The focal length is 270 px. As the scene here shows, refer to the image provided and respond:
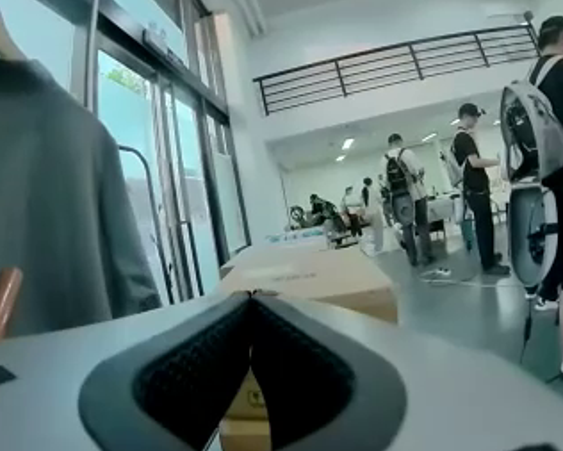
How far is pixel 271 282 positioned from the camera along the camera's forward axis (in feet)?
1.943

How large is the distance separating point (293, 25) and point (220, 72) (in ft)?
6.243

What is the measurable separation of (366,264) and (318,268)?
0.111 m

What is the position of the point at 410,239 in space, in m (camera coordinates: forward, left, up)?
(3.771, -1.833, -0.254)

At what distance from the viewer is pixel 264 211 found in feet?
12.771

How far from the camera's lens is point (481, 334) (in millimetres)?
1821

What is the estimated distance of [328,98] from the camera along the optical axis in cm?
425.6

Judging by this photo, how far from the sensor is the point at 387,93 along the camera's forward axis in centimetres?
414.9

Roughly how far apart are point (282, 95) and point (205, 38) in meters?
1.663

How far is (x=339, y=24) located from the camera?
3965 mm

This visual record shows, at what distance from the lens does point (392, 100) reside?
4158mm

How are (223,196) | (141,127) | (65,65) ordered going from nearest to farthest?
(65,65), (141,127), (223,196)

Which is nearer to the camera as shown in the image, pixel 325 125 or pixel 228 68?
pixel 228 68

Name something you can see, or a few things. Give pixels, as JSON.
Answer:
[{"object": "grey garment", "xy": [32, 202]}]

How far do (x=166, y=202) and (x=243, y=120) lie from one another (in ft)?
7.231

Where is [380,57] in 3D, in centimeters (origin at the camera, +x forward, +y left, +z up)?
(404.2, -184.0, 286.1)

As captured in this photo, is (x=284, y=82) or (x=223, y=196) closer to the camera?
(x=223, y=196)

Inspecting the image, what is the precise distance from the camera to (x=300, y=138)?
177.10 inches
